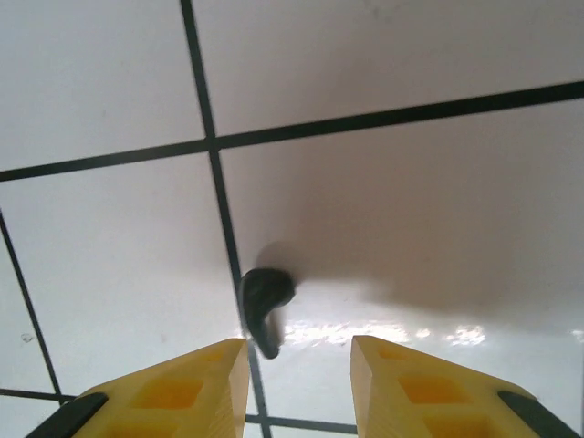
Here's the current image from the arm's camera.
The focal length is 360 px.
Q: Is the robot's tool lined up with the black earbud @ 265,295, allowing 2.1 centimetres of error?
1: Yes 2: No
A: 1: Yes
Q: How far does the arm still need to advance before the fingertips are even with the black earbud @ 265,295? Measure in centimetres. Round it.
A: 2 centimetres
